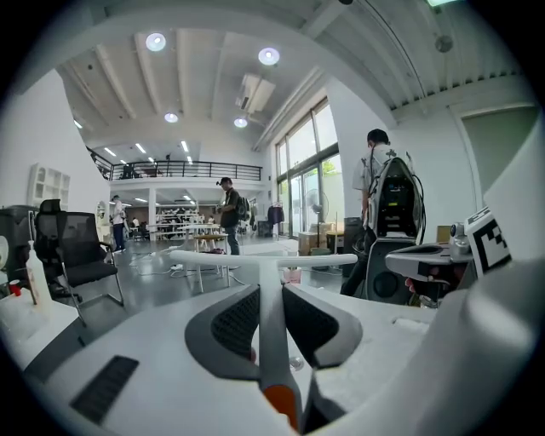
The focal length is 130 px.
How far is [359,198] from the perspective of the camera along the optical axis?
2133 mm

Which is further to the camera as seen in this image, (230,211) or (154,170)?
(154,170)

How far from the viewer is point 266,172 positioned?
5.814 metres

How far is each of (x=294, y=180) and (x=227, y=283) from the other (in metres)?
4.027

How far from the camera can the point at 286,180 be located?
16.318 ft

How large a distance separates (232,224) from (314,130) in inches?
142.18

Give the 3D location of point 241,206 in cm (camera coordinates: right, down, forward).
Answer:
(-49.1, -19.9, 208.3)

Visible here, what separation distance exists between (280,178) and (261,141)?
205.8 centimetres

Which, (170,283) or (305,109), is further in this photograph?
(305,109)

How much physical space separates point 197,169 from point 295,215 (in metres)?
4.667

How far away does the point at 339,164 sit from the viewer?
282.2cm

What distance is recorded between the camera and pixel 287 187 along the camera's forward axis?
483.8 cm

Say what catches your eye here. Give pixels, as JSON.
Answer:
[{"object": "blade", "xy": [265, 258]}, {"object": "handle", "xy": [272, 332]}]

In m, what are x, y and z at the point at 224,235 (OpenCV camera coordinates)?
(-0.541, 0.196, 1.430)

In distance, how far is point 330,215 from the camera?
125.25 inches

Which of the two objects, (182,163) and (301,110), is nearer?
(301,110)

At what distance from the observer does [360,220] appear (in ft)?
4.803

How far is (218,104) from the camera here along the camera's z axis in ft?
12.994
